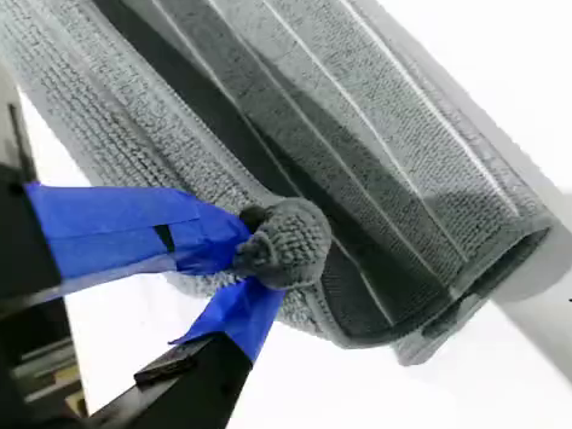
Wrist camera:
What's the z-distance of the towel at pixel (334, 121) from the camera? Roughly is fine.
0.19 m

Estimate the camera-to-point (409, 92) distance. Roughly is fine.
0.17 m

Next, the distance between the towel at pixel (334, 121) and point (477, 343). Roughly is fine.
0.09 m

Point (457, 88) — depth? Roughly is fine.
0.17 m

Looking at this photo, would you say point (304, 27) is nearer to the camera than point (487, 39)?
nope

